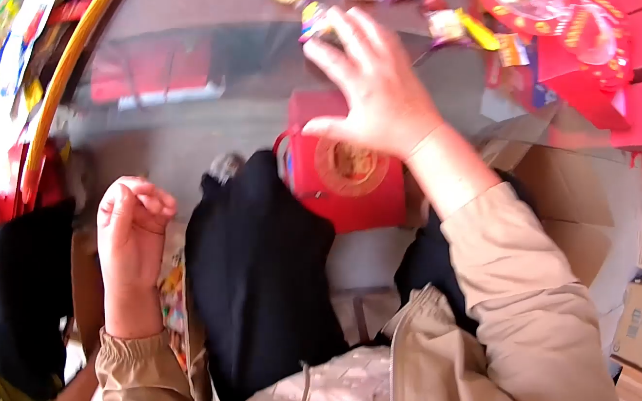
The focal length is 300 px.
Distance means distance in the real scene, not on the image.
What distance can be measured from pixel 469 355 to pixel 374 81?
0.991 ft

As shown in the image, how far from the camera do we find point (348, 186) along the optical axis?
528 mm

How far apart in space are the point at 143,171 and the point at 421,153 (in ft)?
2.40

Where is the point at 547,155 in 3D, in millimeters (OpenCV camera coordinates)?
(652, -131, 679)

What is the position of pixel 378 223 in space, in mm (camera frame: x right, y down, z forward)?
(106, 43, 554)

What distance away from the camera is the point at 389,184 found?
544 millimetres

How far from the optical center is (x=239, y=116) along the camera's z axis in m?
0.78

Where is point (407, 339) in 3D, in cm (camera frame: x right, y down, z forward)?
(9.5, 15.3, 29.5)

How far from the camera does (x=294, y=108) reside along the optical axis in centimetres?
52.6

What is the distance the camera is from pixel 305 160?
0.51 metres

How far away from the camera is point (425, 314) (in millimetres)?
316

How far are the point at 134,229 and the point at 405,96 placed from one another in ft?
1.01

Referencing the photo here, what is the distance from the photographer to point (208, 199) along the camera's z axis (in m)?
0.31

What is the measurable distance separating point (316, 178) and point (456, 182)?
0.28 meters

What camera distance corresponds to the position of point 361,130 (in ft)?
1.00

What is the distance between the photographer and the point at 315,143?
1.689 ft
